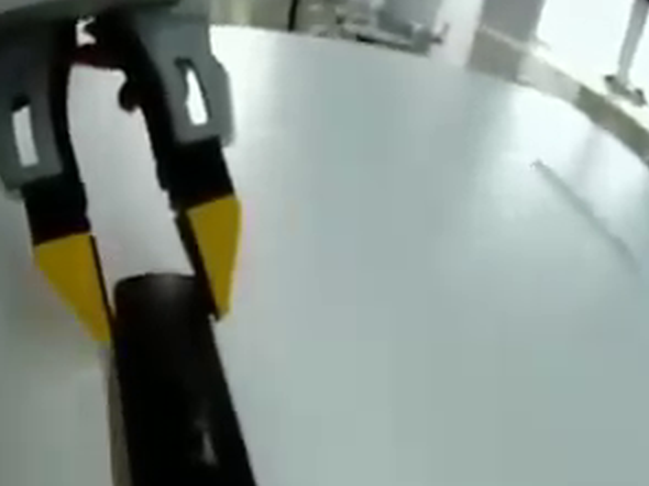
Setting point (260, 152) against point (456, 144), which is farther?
point (456, 144)

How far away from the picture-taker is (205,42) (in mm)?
160

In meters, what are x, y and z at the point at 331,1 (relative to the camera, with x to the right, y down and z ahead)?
(0.097, -1.192, 2.064)

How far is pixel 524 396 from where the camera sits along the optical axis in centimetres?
19.6

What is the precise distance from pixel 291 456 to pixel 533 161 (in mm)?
458

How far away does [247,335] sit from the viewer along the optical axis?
18.3 centimetres

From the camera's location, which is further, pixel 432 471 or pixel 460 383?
pixel 460 383

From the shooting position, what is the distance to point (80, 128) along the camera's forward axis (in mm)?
311

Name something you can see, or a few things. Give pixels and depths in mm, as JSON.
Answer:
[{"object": "remote control", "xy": [194, 473], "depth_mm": 106}]

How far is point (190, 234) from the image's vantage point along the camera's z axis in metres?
0.166

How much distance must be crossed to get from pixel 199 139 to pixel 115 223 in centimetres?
9.2

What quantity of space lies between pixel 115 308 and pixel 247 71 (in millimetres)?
385

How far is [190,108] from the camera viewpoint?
0.160m

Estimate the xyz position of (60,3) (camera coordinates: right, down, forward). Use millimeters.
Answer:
(-77, -86, 122)

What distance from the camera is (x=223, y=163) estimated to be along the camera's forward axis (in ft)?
0.543

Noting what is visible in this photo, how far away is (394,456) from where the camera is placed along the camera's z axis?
0.154m

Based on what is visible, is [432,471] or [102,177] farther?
[102,177]

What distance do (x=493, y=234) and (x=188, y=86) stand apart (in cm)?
22.6
